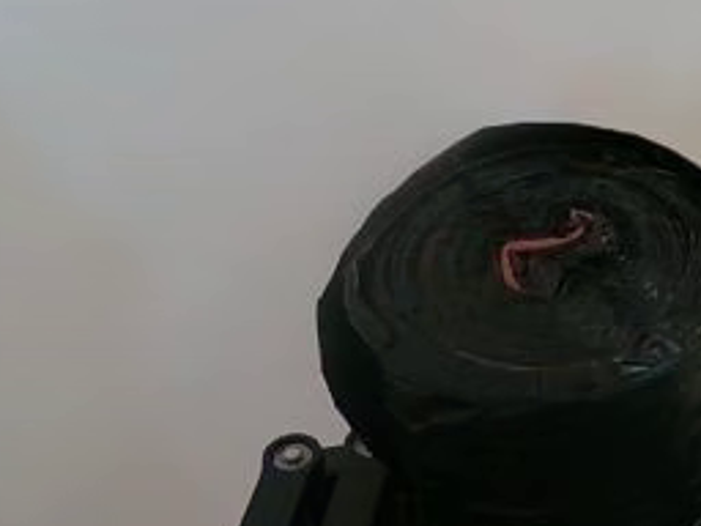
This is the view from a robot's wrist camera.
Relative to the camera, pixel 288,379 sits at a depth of 343 millimetres.
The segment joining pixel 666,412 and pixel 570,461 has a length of 12 millimetres.
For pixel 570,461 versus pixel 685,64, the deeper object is pixel 685,64.
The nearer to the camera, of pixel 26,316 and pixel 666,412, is pixel 666,412.
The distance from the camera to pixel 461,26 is 346 millimetres.
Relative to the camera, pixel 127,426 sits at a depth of 314 millimetres.
